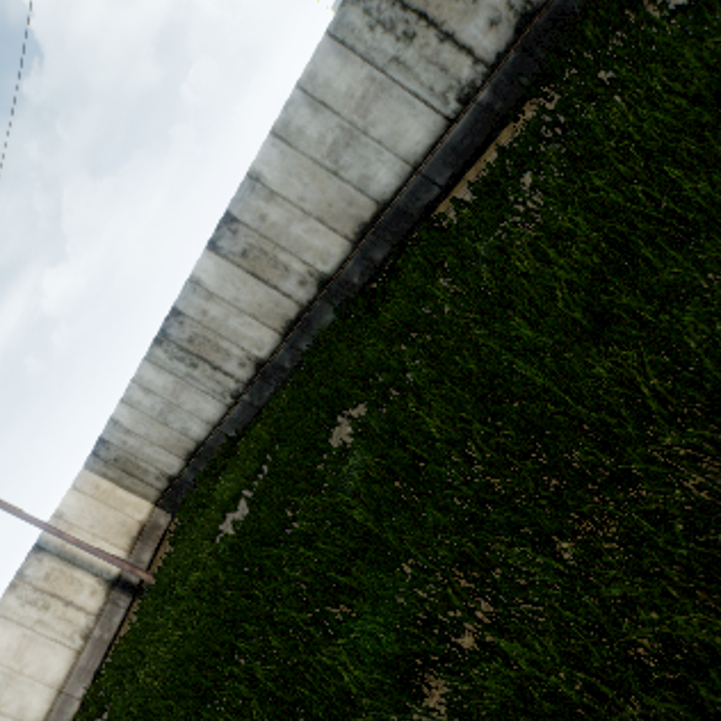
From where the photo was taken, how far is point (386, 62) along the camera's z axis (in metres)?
14.0

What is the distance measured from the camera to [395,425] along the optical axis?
30.5ft

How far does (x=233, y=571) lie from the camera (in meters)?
13.3

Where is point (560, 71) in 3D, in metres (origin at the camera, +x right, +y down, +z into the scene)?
(3.04, -4.41, 11.50)

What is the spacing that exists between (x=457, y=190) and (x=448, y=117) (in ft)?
4.67

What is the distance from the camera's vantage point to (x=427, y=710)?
5.56 meters

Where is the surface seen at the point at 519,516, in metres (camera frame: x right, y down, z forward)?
(1.32, 1.32, 6.12)

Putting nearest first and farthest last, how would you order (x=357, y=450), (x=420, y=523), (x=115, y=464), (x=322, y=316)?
(x=420, y=523)
(x=357, y=450)
(x=322, y=316)
(x=115, y=464)

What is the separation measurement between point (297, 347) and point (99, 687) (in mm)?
10122

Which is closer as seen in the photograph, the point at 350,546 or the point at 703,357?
the point at 703,357

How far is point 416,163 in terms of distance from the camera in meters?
15.2

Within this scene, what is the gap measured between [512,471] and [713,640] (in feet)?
10.2

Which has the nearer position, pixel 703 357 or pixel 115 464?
pixel 703 357

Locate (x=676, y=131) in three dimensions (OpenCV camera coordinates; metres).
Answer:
(2.86, -2.07, 6.82)

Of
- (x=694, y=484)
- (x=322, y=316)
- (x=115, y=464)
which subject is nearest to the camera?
(x=694, y=484)

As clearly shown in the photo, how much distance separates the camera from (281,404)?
17.8m

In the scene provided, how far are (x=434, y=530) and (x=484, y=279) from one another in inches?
144

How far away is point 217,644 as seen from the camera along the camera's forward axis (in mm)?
11937

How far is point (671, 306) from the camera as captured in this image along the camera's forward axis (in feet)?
18.1

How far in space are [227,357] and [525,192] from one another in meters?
11.8

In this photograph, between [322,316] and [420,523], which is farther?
[322,316]

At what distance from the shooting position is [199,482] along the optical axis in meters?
23.0

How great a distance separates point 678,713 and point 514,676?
3.93 feet
